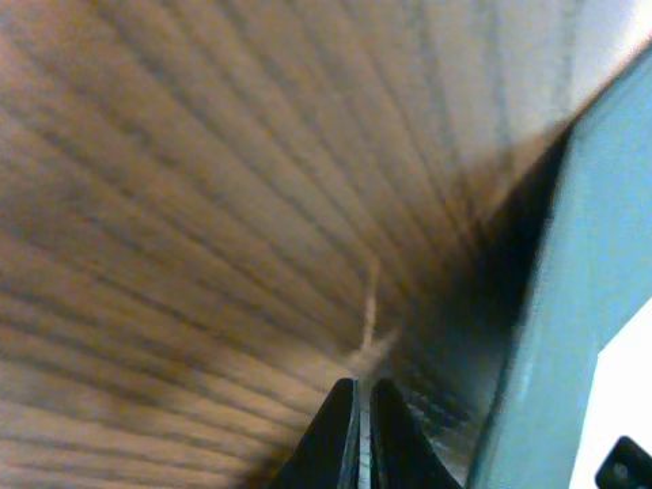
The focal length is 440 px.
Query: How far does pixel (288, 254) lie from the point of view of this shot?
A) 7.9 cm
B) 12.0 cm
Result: A)
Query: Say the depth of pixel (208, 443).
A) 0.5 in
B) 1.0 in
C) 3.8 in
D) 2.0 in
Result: C)
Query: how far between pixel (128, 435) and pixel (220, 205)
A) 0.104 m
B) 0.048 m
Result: B)
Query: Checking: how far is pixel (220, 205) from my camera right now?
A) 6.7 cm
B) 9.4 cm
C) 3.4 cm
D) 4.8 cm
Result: A)
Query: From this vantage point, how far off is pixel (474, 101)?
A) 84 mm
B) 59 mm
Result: A)
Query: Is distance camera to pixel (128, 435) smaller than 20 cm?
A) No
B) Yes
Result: B)
